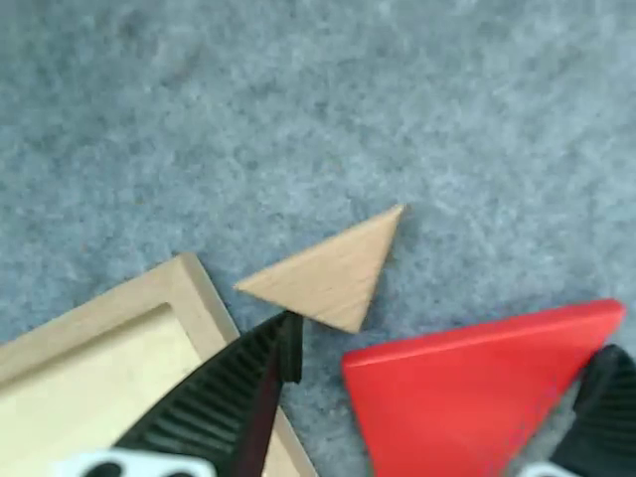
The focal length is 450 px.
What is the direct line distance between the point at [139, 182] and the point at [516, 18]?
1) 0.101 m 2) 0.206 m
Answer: 1
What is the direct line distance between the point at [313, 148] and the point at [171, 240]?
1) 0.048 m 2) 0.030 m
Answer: 1
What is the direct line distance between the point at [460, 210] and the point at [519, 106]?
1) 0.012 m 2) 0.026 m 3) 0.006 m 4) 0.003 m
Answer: 2
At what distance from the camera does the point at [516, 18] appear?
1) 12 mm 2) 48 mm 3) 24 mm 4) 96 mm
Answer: 4
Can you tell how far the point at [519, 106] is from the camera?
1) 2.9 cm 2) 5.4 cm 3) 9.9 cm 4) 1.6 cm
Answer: 3
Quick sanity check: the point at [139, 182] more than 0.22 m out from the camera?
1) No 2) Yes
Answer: 1
